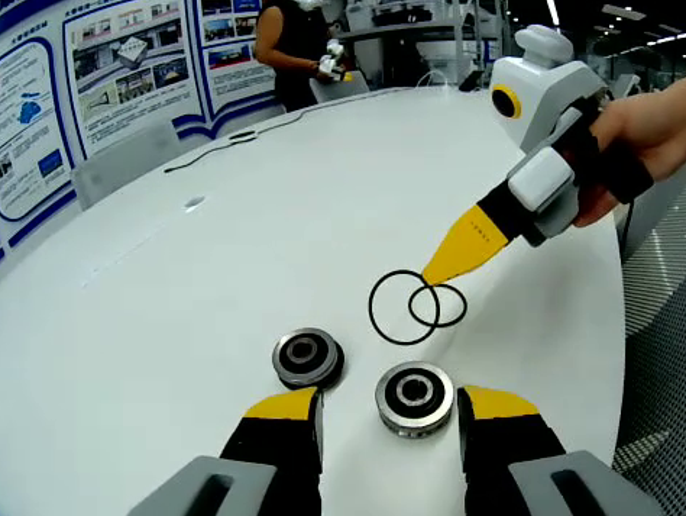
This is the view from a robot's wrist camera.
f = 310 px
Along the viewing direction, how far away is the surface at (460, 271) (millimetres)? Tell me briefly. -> The camera sees the surface at (460, 271) at a depth of 150 millimetres.
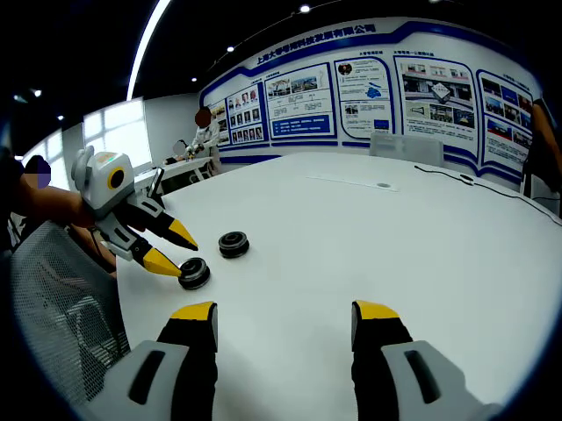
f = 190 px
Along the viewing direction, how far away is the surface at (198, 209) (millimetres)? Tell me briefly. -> The camera sees the surface at (198, 209) at a depth of 435 millimetres.
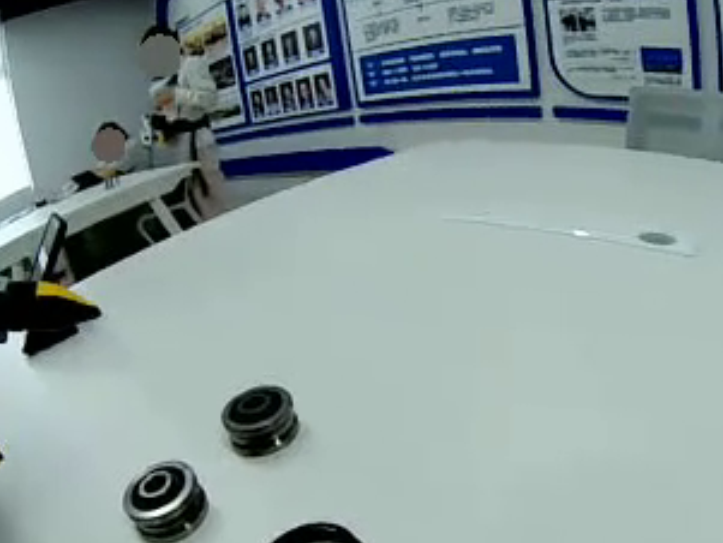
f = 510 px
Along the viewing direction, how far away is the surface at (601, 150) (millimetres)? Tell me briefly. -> The camera sees the surface at (601, 150) at a depth of 976 millimetres.
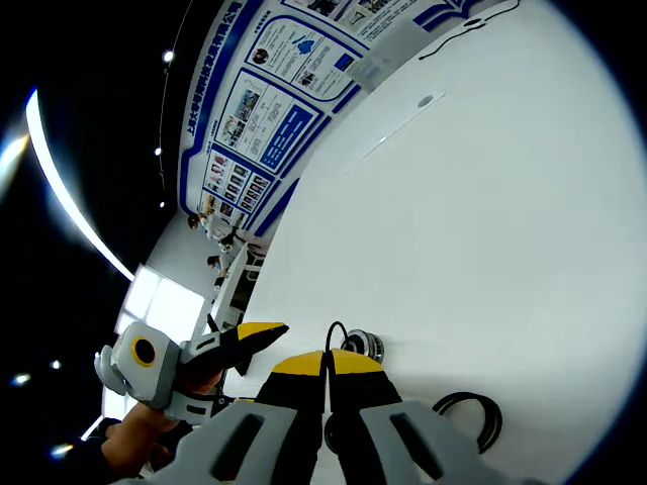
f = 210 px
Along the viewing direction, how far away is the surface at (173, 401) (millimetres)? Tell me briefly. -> The camera sees the surface at (173, 401) at a depth of 118 millimetres.
